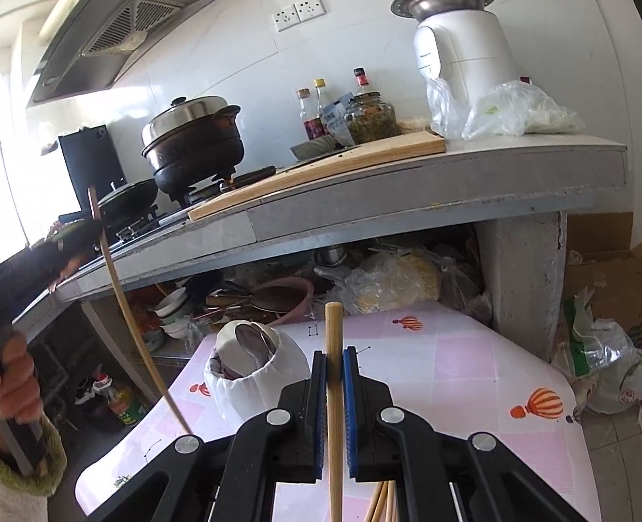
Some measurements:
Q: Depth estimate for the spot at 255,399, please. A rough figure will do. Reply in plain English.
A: The depth of the spot at 255,399 is 29 centimeters.
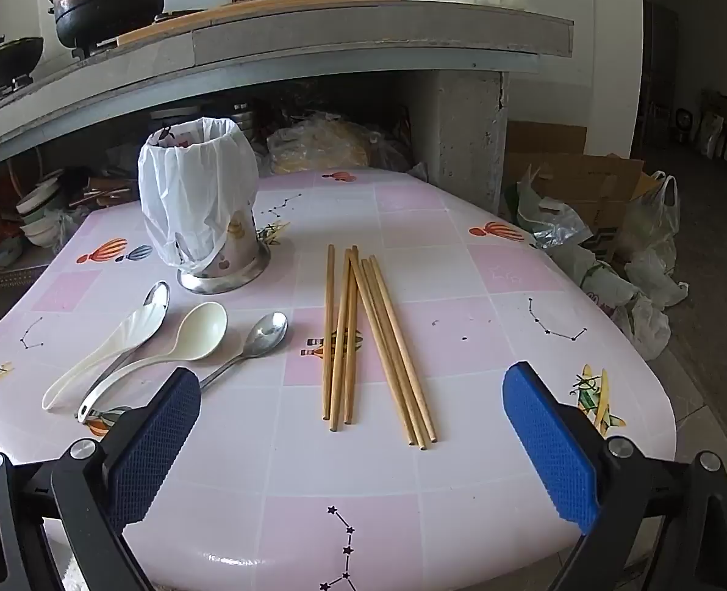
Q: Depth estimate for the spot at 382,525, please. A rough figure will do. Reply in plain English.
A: The depth of the spot at 382,525 is 20 centimeters.
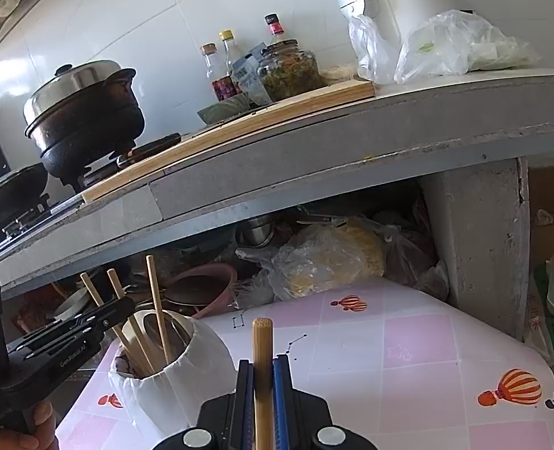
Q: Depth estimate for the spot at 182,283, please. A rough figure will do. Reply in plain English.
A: The depth of the spot at 182,283 is 85 centimeters.
